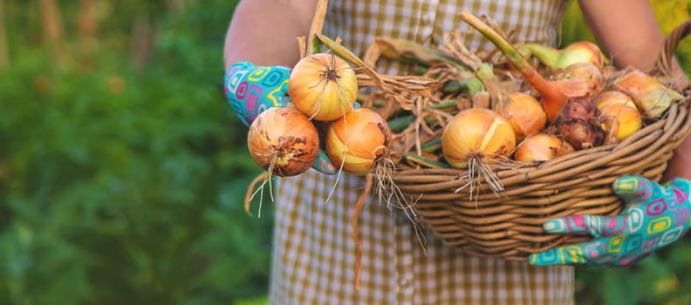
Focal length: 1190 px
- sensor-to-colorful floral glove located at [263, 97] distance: 1.26 meters
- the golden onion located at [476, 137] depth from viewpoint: 1.29 meters
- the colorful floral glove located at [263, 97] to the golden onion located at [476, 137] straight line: 0.23 meters
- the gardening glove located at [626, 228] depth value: 1.34 meters
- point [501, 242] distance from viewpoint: 1.33 meters
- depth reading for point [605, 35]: 1.52 meters
